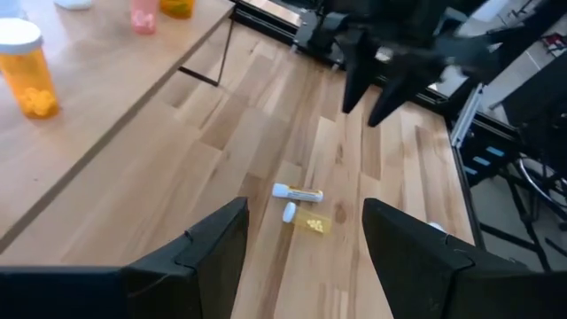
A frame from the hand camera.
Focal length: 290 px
Question: If something were placed exactly halfway between the orange bottle at pixel (24, 69) and the pinkish bottle at pixel (146, 23), would it appear to the right of the orange bottle at pixel (24, 69)?
Answer: yes

Question: If a scanner moves across this frame right to left, which of the pinkish bottle at pixel (146, 23) or the white cap at pixel (20, 32) gets scanned earlier?
Answer: the pinkish bottle

Question: If a sonar at the camera pinged, whose echo would come back last, the pinkish bottle at pixel (146, 23) or the orange bottle at pixel (24, 69)?
Answer: the pinkish bottle

Question: If the camera fired its flash, would the white cap at pixel (20, 32) catch less of that light than the pinkish bottle at pixel (146, 23)?
Answer: no

Question: With the gripper at the image centre, which of its sides is less likely to bump the orange bottle at pixel (24, 69), left or right?
Answer: right

